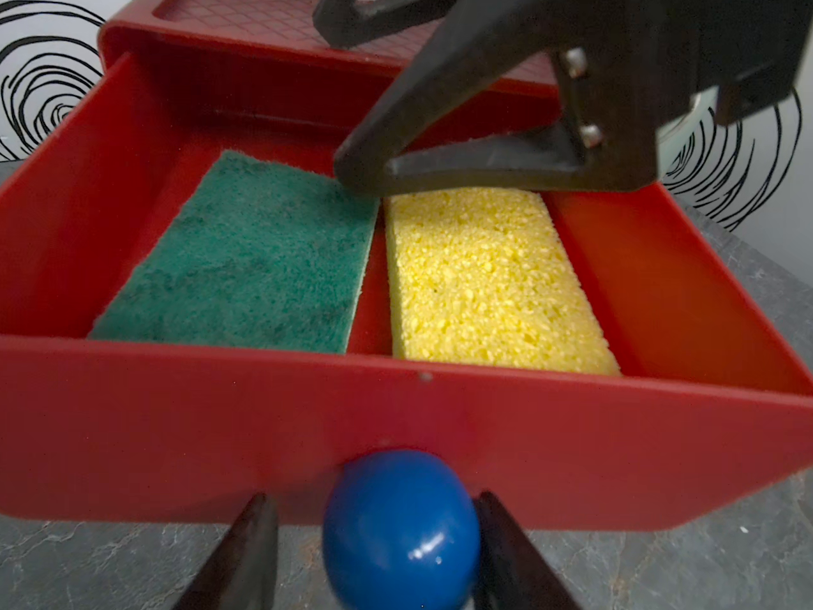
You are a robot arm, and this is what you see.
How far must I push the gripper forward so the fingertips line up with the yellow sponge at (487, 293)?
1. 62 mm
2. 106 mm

1.

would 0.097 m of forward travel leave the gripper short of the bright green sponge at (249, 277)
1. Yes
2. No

2.

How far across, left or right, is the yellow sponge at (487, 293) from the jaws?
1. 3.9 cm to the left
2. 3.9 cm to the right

2.

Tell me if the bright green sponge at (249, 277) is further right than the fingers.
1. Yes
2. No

2.

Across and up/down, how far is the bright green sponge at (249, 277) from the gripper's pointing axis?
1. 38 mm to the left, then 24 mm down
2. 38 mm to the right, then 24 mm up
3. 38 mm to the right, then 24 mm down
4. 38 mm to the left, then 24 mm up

4.

